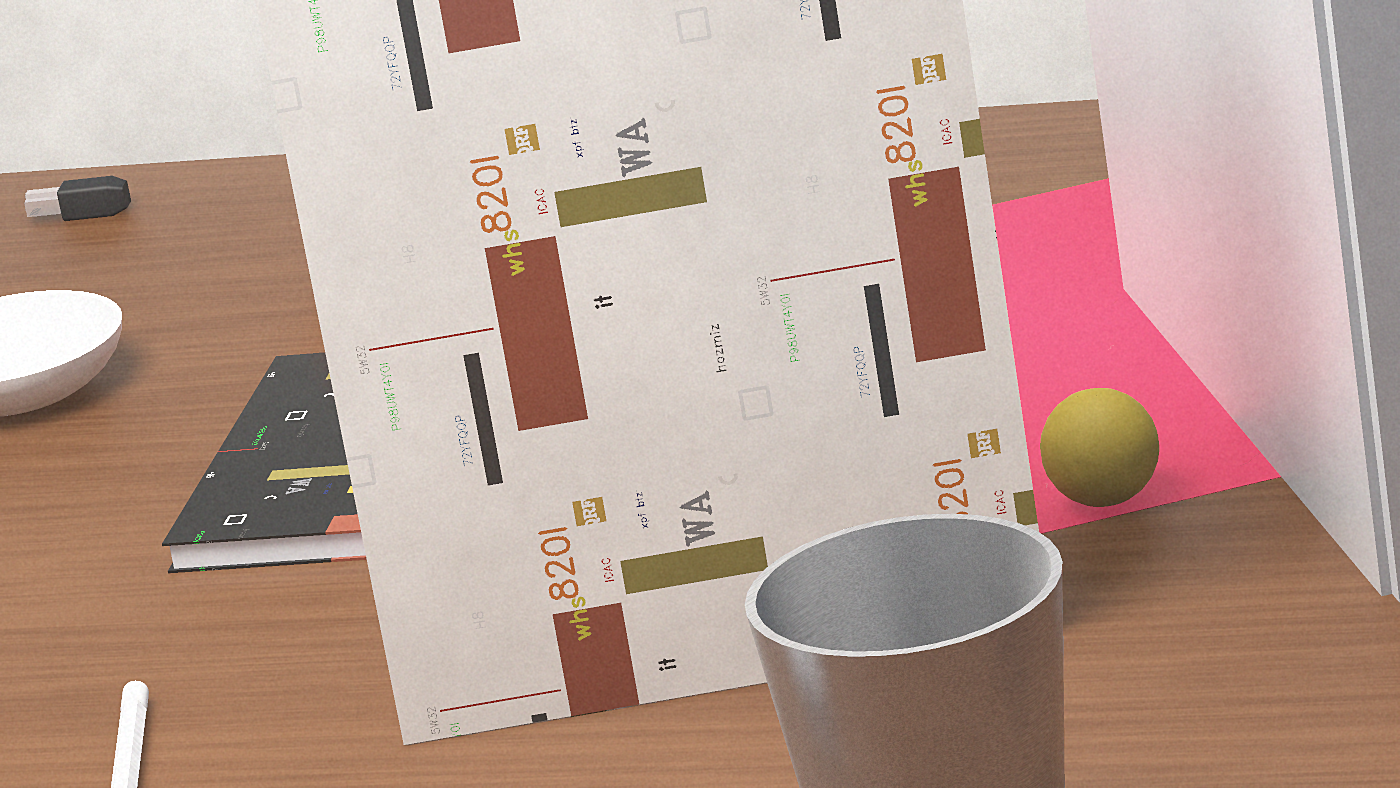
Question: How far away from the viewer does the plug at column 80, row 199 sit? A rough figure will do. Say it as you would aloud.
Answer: two hundred sixteen centimetres

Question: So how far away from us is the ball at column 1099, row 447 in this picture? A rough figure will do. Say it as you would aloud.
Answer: one hundred seventy-two centimetres

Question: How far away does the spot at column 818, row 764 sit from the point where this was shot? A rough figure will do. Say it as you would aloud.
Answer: one hundred forty-four centimetres

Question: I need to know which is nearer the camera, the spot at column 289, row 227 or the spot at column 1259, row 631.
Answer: the spot at column 1259, row 631

